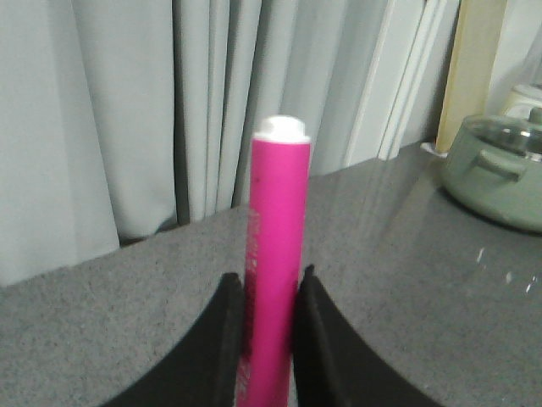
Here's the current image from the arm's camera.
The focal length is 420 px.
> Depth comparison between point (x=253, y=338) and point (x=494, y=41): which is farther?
point (x=494, y=41)
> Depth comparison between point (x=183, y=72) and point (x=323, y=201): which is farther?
point (x=323, y=201)
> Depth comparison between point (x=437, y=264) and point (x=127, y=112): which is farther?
point (x=437, y=264)
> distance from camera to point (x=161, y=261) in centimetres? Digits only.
48.6
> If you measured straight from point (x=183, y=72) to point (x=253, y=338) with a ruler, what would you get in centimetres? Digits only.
41.2
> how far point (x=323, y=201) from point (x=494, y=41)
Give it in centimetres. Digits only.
72.0
